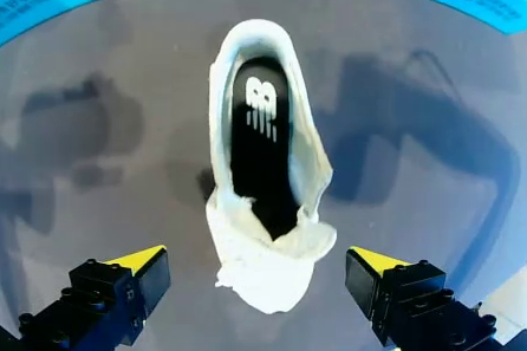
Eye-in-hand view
Would the shoe located at <269, 162> go between two walls 4.5cm apart?
[A] Yes [B] No
B
Could you estimate how far the insole located at <261, 129> is from the camera?
[A] 7cm [B] 4cm [C] 23cm [D] 13cm
C
